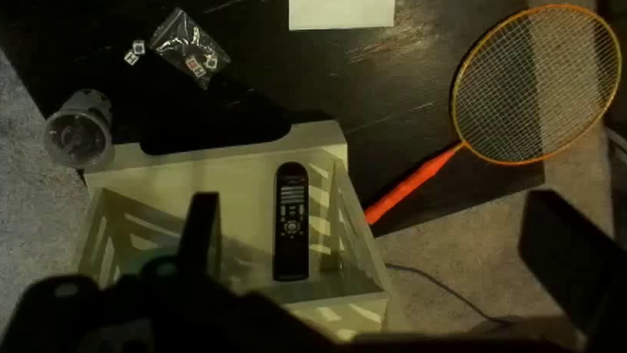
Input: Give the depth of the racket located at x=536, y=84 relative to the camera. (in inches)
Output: approx. 39.3 in
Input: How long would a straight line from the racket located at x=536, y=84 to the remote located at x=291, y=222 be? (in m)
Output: approx. 0.488 m
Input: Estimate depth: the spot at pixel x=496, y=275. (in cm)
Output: approx. 174.4 cm
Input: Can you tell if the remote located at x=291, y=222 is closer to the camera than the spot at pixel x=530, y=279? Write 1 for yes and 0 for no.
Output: 1
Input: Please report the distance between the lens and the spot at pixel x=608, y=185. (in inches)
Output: approx. 67.7 in
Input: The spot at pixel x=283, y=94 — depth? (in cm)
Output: approx. 91.8 cm
